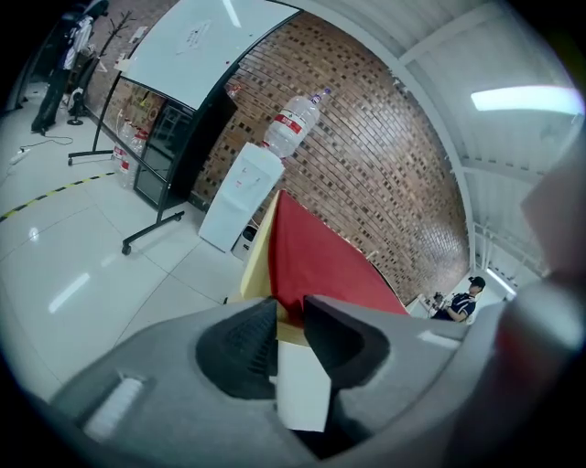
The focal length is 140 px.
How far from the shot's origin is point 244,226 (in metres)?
1.03

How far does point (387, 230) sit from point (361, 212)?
0.49 m

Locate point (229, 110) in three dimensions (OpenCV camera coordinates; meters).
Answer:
(-0.515, -0.982, 0.860)

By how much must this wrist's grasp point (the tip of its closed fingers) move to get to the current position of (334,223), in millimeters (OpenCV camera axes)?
(445, -123, 1340)

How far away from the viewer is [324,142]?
43.87 inches

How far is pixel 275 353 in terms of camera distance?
0.67m

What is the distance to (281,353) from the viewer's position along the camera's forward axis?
0.71 meters

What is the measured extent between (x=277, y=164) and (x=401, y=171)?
1364mm

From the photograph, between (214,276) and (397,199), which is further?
(397,199)

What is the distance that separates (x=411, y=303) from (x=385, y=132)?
328.7cm

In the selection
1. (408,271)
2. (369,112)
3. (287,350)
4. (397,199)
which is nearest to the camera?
(287,350)

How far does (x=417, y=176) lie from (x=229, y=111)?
6.781 feet

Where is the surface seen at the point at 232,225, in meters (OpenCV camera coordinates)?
(-0.461, -0.036, 1.008)

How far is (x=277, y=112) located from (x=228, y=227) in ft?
3.50

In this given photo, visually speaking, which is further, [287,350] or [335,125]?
[335,125]

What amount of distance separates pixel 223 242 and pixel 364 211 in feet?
4.69

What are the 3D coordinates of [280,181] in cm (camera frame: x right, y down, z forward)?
(-11.1, -45.6, 125.3)

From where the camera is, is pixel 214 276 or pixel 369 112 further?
pixel 369 112

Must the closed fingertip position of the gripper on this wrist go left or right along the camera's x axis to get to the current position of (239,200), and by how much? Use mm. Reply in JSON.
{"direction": "left", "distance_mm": 381}

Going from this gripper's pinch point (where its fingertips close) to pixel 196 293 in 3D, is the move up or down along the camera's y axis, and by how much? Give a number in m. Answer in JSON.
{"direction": "down", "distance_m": 0.332}

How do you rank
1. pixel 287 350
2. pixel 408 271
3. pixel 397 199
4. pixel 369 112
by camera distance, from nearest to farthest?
pixel 287 350 → pixel 369 112 → pixel 397 199 → pixel 408 271

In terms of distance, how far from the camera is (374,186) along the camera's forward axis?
1294 mm

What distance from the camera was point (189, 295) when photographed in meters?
0.65

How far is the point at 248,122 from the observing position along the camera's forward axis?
101.6 cm

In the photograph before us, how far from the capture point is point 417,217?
145.6 cm

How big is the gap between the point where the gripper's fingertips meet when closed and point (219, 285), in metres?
0.96

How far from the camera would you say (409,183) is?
127.7 cm
